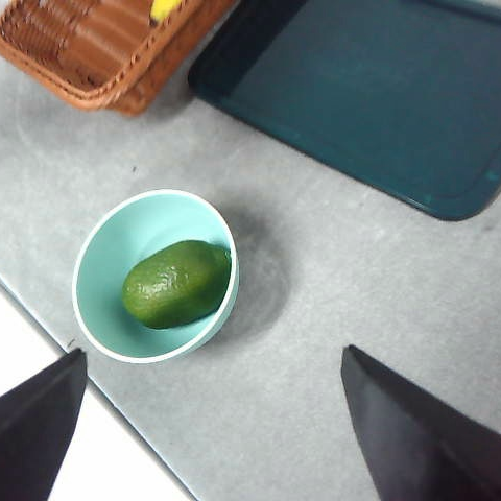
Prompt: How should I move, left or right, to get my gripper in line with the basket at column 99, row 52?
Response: left

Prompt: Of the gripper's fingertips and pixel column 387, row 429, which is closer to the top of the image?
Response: the gripper's fingertips

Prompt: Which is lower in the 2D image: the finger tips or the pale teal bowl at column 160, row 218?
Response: the finger tips

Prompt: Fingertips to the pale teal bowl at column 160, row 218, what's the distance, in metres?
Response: 0.25m

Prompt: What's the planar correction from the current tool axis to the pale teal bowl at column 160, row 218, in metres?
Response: 0.04m to the left, 0.04m down

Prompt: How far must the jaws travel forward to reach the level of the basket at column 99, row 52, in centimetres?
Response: 41cm

